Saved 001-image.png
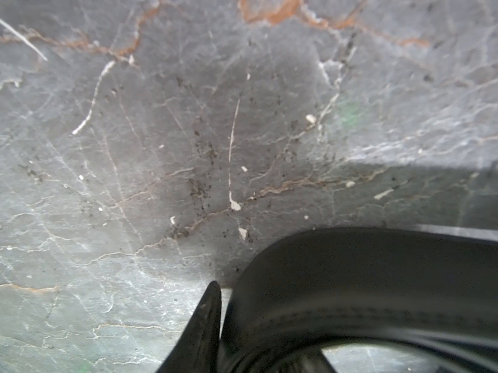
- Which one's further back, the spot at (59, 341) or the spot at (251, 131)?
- the spot at (59, 341)
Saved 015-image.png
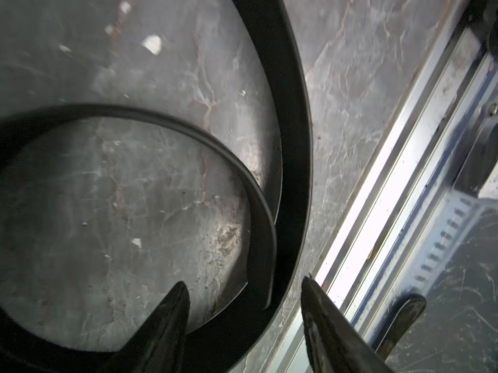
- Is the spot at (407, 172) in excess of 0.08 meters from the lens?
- yes
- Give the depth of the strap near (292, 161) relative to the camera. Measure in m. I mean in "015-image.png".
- 0.125 meters
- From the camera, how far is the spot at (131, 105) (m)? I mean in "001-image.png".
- 0.071 meters
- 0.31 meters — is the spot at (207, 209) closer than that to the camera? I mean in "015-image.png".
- yes
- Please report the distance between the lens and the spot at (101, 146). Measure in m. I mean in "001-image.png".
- 0.078 meters
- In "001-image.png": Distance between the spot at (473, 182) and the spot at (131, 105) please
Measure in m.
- 0.114 meters
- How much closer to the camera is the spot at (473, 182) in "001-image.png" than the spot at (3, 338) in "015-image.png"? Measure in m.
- 0.038 meters
